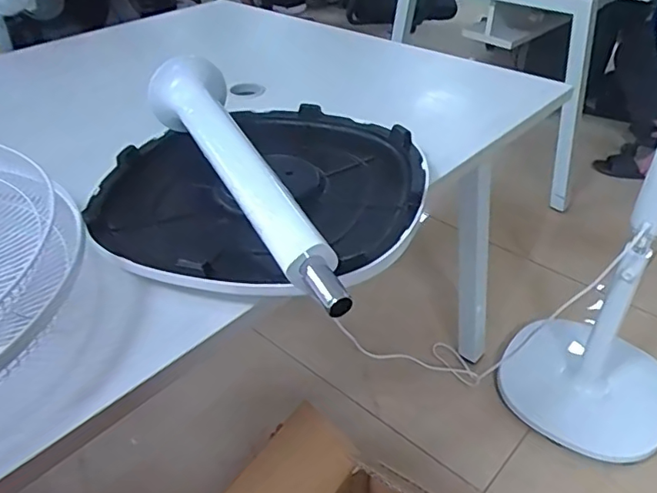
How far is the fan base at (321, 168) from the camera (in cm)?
68.7
